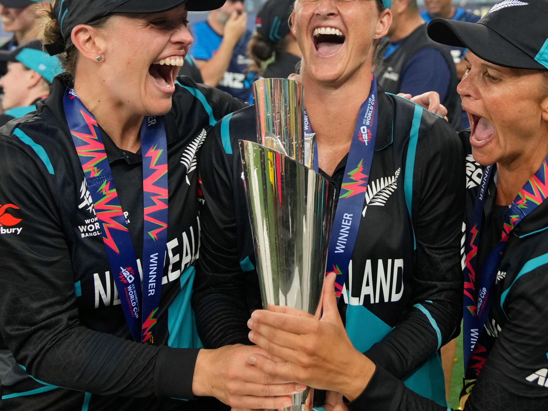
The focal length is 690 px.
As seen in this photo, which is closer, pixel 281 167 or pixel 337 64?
pixel 281 167

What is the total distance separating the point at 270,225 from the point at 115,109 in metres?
0.63

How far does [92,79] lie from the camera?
5.89 ft

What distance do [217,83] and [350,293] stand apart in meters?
4.51

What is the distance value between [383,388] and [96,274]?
0.75 metres

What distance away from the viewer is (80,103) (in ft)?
5.80

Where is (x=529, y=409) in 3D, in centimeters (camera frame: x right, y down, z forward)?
(59, 47, 159)

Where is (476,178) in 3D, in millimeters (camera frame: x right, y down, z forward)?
(562, -75, 1895)

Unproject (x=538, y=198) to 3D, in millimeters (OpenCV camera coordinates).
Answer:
(633, -18, 1630)

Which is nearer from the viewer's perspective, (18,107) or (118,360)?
(118,360)

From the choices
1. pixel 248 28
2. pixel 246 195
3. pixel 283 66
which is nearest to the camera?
pixel 246 195

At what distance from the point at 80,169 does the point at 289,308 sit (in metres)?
0.64

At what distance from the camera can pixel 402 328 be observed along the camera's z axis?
1.75 metres

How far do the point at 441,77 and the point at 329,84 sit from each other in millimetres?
2371

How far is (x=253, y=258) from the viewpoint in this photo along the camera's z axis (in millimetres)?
1844

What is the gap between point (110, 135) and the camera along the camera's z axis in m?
1.82

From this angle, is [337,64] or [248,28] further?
[248,28]

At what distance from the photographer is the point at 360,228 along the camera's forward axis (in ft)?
5.69

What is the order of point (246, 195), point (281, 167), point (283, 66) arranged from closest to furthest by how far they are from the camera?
point (281, 167)
point (246, 195)
point (283, 66)

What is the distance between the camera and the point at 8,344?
5.50 feet

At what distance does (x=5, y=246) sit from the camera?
1.60 meters

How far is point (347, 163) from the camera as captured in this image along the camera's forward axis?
68.4 inches

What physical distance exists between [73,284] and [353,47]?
94 centimetres
